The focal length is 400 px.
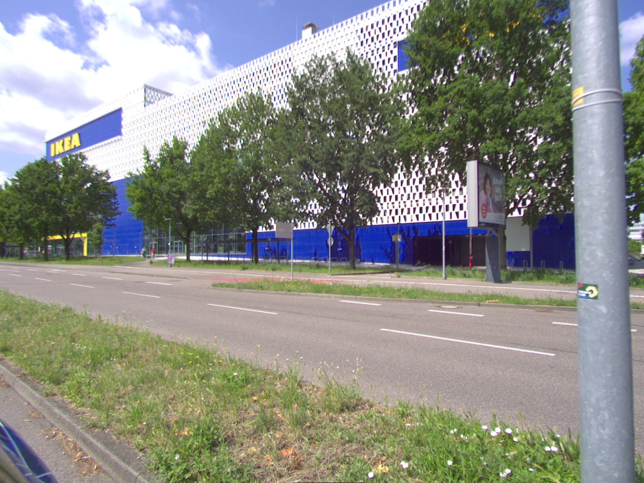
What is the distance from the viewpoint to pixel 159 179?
46.1 metres

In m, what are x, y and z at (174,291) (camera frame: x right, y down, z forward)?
(-6.36, 2.09, 17.48)

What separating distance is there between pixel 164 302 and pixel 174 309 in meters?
1.96

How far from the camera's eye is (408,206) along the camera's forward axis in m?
43.0

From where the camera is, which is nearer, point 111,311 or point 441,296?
point 111,311

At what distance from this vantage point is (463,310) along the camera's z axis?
10947mm

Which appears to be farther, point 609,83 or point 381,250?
point 381,250

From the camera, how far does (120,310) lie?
399 inches

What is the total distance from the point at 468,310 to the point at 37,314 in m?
10.2

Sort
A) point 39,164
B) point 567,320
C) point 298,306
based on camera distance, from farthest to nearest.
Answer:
point 39,164
point 298,306
point 567,320

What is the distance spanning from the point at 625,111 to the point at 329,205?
33.1 m

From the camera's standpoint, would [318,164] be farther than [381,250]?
No

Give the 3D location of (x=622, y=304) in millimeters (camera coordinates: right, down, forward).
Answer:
(8206, 1685, 10816)

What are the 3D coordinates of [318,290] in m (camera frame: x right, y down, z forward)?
(-0.11, 1.73, 14.53)

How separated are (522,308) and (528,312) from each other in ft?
2.97

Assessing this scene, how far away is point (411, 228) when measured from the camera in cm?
4282

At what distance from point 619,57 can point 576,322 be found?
879 cm

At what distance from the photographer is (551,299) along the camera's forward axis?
11.7 metres

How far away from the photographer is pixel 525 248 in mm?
29657

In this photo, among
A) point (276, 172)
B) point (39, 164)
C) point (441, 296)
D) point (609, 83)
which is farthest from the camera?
point (39, 164)

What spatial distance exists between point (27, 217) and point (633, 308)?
242 ft

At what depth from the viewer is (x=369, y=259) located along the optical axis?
4604 centimetres

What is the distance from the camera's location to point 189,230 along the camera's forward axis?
46270 millimetres
